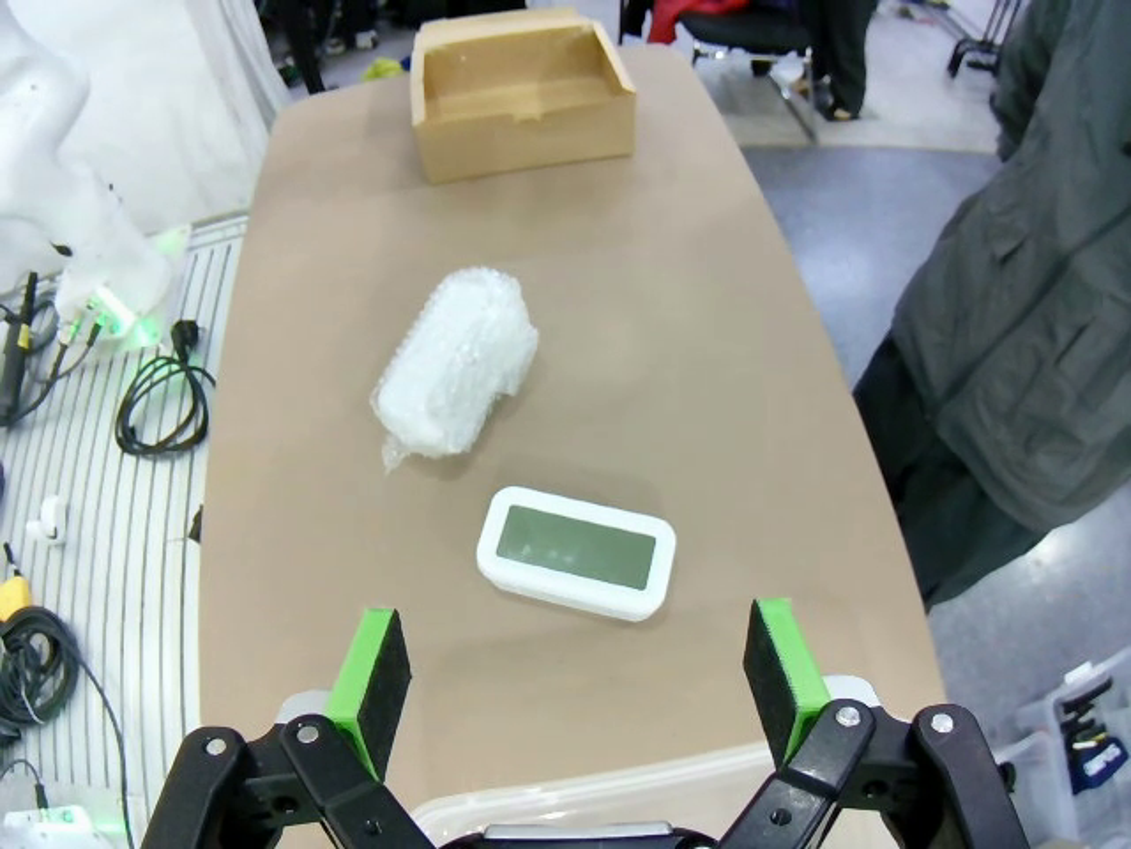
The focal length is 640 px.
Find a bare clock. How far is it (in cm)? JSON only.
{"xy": [578, 552], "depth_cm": 44.4}
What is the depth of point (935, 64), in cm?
249.2
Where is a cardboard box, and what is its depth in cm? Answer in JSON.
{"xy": [520, 87], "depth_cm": 76.9}
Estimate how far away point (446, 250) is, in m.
0.642
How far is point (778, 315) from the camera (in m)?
0.588
